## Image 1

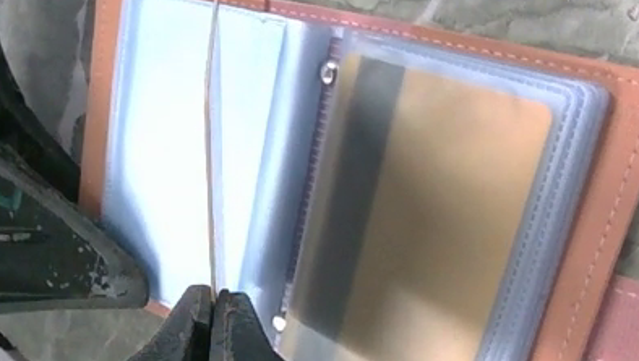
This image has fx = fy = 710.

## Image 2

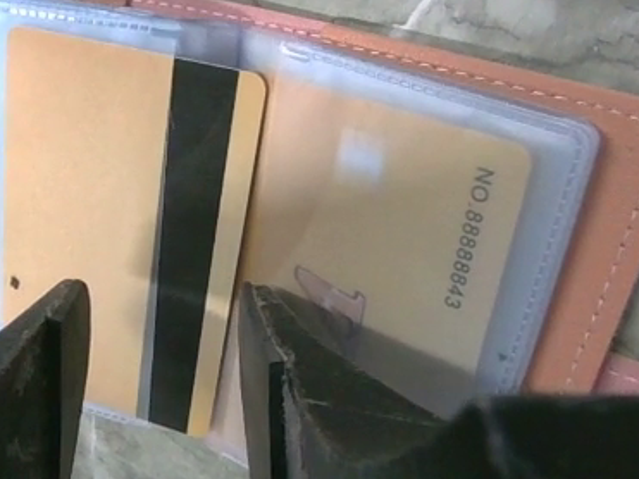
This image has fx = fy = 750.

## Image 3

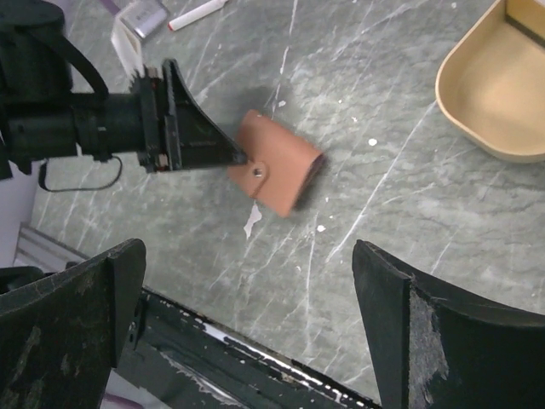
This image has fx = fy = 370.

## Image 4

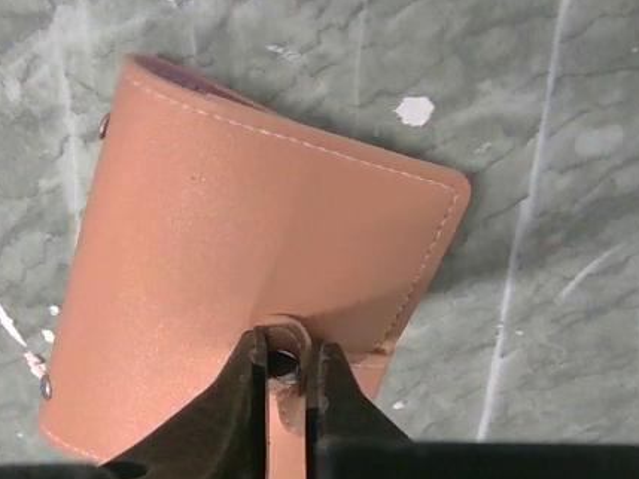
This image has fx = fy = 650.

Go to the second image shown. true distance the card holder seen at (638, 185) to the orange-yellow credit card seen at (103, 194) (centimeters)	9.6
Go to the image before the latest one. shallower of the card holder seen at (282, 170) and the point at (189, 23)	card holder seen at (282, 170)
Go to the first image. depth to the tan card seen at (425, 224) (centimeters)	16.7
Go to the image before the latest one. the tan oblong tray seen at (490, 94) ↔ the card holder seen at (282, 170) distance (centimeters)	18.7
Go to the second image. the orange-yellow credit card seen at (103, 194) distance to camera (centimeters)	15.1
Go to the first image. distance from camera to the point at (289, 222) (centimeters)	19.2
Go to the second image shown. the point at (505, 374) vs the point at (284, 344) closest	point at (284, 344)
